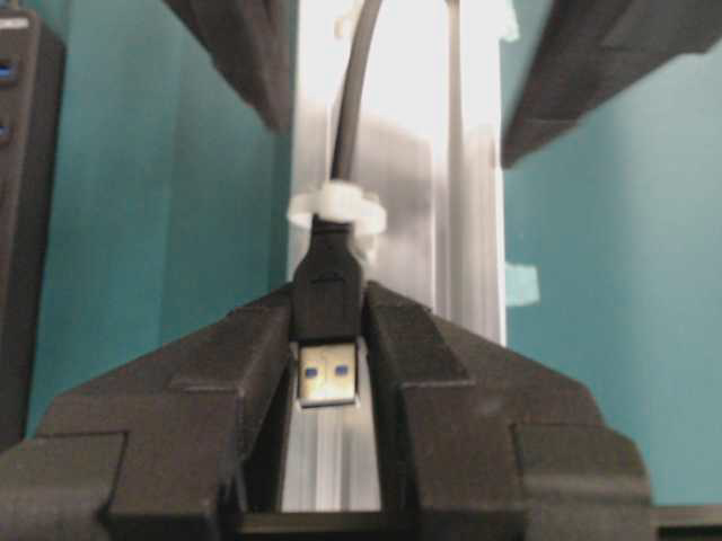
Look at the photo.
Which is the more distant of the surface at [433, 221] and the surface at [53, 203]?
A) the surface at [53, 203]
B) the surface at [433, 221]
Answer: A
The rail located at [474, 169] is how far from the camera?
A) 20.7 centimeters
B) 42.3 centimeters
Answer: A
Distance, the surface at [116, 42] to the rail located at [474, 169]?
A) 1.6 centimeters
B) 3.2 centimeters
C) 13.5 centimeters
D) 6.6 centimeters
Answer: C
